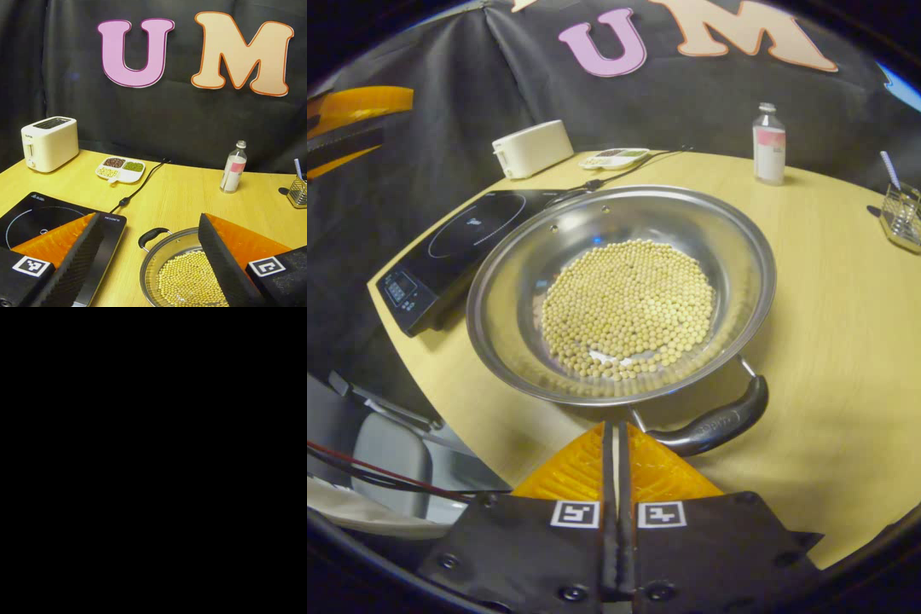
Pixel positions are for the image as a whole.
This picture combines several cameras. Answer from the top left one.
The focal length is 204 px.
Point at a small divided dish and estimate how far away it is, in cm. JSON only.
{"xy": [121, 168], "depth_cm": 65.6}
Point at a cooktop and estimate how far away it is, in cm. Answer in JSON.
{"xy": [33, 216], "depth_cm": 35.1}
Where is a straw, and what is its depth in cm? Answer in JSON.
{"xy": [299, 168], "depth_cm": 50.4}
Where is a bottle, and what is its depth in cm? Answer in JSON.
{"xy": [233, 174], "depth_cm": 56.2}
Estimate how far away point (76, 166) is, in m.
0.685
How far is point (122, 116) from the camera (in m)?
0.792
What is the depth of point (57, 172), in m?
0.628
